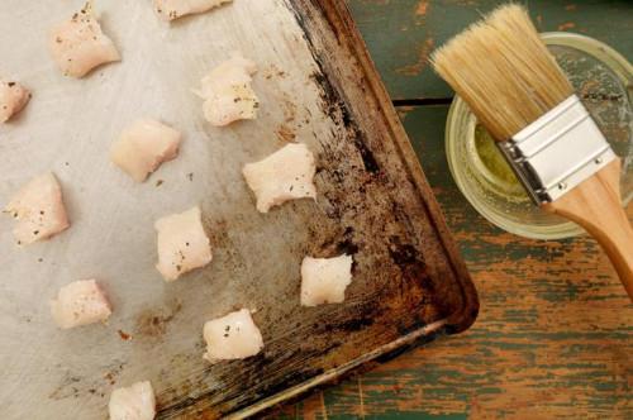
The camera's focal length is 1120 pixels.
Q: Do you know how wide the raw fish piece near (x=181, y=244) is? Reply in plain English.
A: I'd estimate 0.028 m.
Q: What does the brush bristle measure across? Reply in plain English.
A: About 0.056 m, judging by the image.
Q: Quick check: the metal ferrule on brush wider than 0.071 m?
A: No
